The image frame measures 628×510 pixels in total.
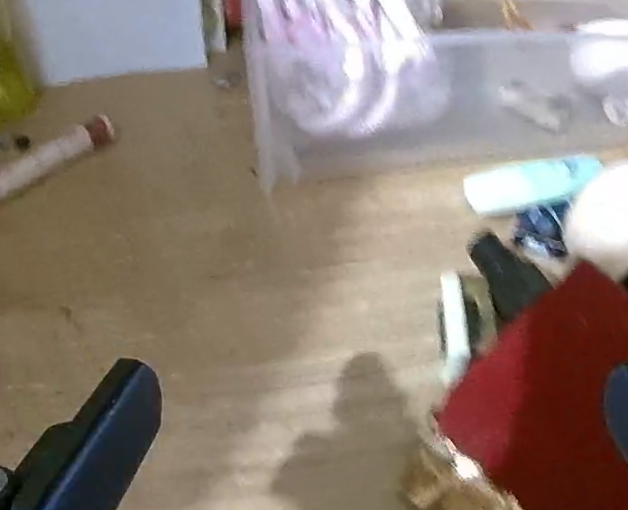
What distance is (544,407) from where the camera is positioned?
0.14m

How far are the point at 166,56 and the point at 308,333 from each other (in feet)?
0.73

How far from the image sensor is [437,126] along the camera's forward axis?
0.820 feet

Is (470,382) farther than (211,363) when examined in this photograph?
No

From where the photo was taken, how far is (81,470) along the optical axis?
77 mm

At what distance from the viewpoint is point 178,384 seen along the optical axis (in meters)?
0.20

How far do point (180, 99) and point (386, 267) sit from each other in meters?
0.17

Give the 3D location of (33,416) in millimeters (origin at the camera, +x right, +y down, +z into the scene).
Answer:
(-107, 62, 186)

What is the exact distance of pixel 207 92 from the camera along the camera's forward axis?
0.32 m

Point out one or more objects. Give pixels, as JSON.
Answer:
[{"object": "red booklet", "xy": [592, 421]}]

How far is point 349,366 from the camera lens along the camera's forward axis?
0.653ft

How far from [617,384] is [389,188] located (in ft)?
0.59

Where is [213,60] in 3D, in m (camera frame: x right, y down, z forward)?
(-0.069, -0.127, 0.350)

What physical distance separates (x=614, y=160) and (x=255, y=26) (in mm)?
206

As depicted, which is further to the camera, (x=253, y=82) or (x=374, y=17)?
(x=374, y=17)

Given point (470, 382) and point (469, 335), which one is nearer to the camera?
point (470, 382)

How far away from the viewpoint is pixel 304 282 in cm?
22.6

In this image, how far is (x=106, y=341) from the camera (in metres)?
0.21
